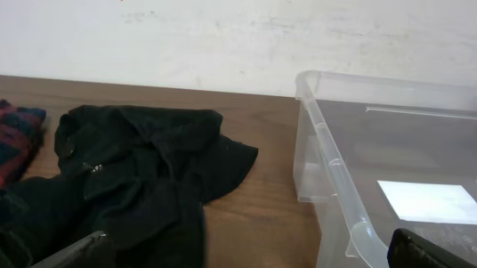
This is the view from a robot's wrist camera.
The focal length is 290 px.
Which way, and how far, should the hand shift sideways to be centered on the black cloth at (149, 163)? In cm, please. No need to be exact.

10 centimeters left

how much further does the gripper need to advance to be level with the black cloth at (149, 163)
In cm, please. No need to be exact.

18 centimeters

